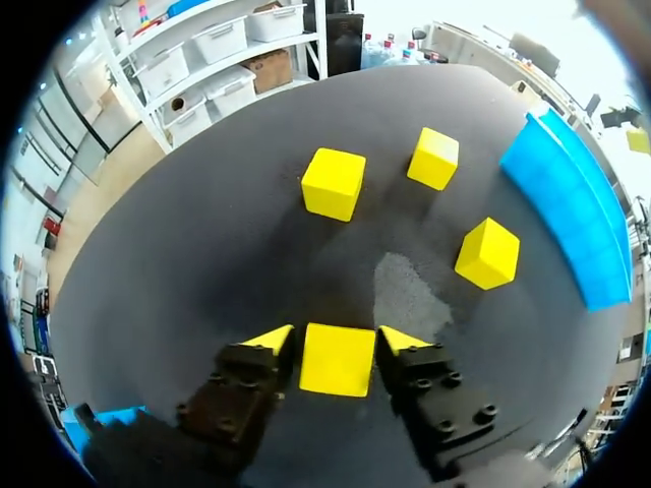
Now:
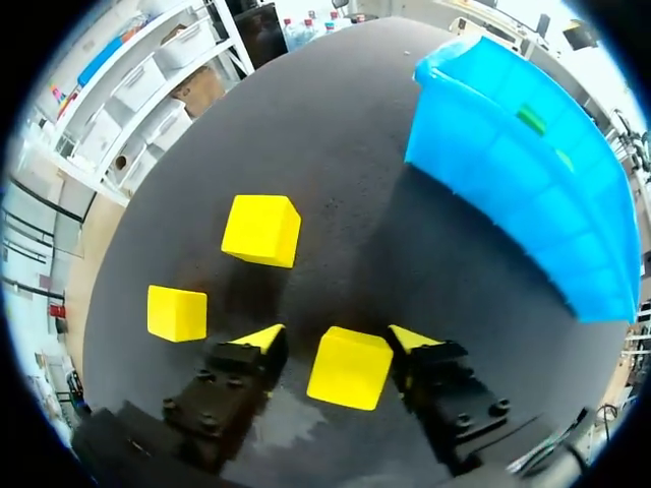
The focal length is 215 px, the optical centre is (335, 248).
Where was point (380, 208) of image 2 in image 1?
[488, 182]
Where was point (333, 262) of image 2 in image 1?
[466, 198]
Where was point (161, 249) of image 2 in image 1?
[301, 143]
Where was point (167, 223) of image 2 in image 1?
[313, 127]
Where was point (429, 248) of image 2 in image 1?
[513, 214]
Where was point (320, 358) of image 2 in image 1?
[489, 230]
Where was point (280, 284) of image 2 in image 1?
[433, 197]
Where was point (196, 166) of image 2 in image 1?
[348, 104]
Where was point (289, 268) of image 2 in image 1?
[439, 191]
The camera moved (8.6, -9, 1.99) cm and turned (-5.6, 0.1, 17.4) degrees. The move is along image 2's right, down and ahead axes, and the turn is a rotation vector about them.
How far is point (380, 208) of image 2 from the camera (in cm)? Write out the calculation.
Same point in image 1: (488, 182)
Lens distortion: too large to triangulate
Depth by eye ≈ 12.3 cm
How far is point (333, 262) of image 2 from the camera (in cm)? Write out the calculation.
Same point in image 1: (466, 198)
Lens distortion: too large to triangulate
Depth by eye ≈ 11.7 cm
